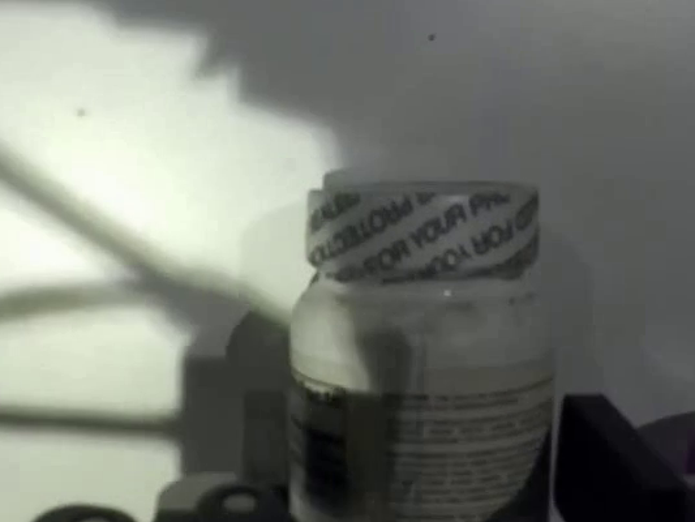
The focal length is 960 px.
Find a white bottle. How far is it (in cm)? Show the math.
Position in the image: (419, 419)
Edge pixels: (288, 413), (555, 423)
Span in pixels = sqrt((555 - 288)^2 + (423 - 413)^2) = 267 px
Real span: about 4.3 cm
Distance from the camera = focal length * real span / span in pixels = 960 * 4.3 / 267 = 15.5 cm
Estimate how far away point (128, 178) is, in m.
0.191
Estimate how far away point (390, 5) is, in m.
0.184
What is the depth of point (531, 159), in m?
0.190
